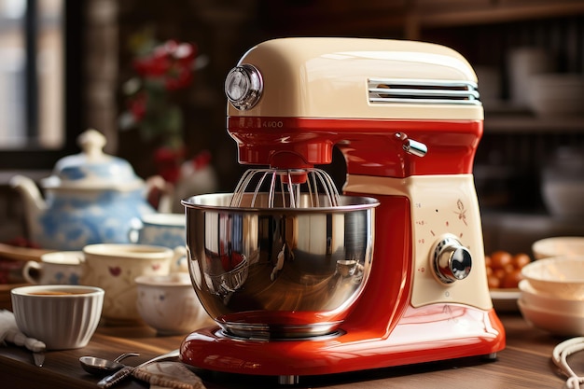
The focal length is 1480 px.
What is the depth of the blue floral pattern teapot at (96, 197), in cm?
204.4
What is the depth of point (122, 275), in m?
1.691
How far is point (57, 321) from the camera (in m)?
1.548
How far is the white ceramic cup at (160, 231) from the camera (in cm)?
184.9
